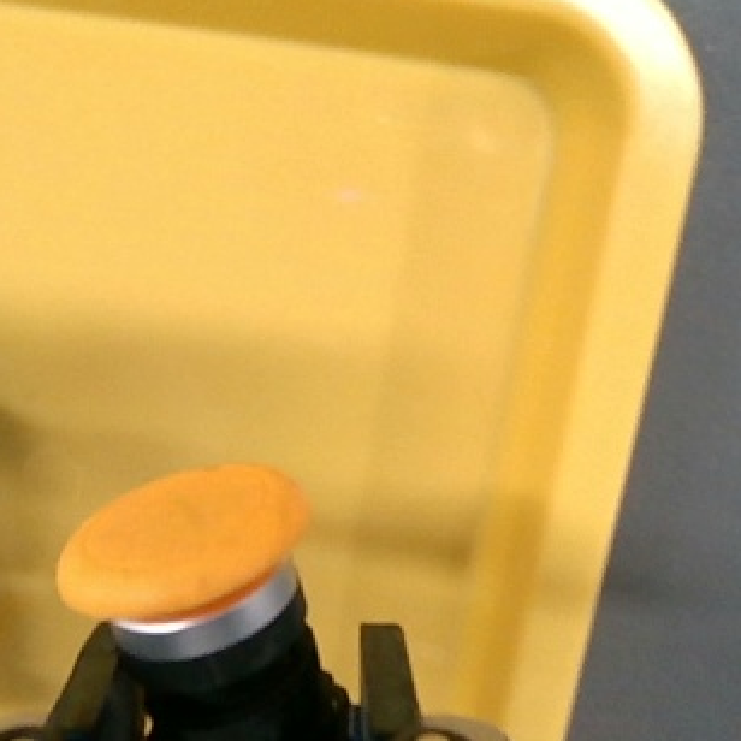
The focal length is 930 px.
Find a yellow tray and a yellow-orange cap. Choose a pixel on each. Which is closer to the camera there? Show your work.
Yellow tray: at (200, 176), depth ≈ 22.0 cm
Yellow-orange cap: at (196, 537), depth ≈ 13.7 cm
Depths: 13.7 < 22.0
Closer to the camera: yellow-orange cap
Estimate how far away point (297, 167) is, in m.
0.22
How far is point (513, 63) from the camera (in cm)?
20.6
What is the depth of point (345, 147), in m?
0.22
